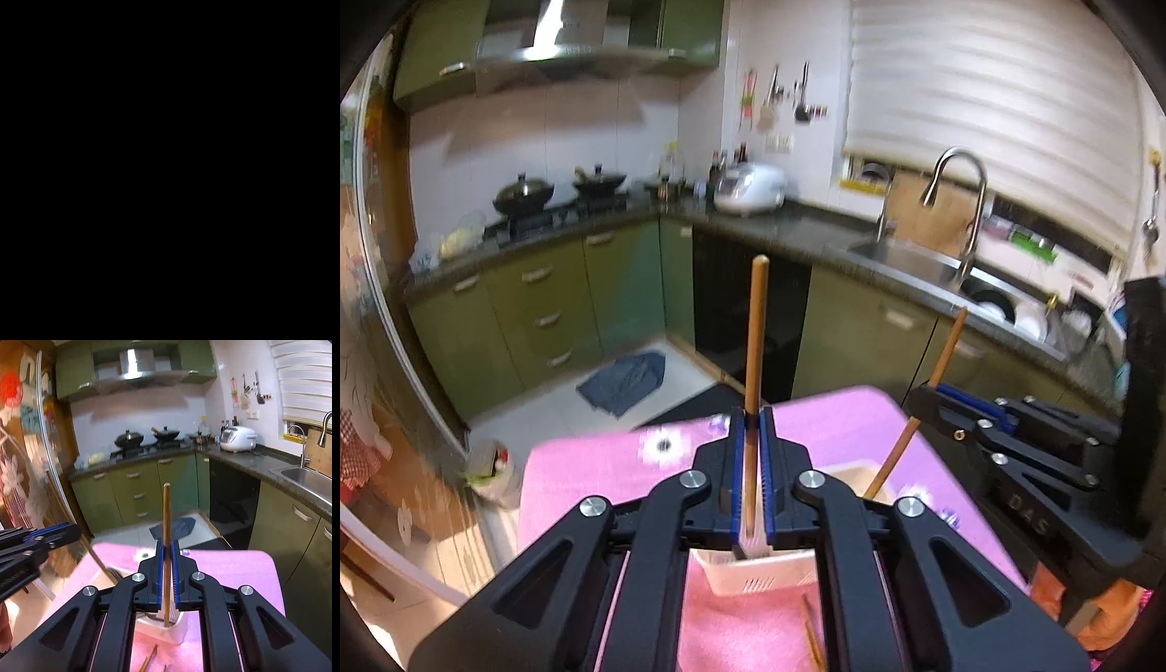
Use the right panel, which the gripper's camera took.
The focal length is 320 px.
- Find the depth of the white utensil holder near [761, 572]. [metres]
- 0.173 m
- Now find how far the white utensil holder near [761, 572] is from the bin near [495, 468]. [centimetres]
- 119.4 cm
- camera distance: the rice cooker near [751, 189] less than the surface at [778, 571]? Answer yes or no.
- No
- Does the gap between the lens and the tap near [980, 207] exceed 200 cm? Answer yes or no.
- No
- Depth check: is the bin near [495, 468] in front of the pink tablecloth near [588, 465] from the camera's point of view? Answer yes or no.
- No
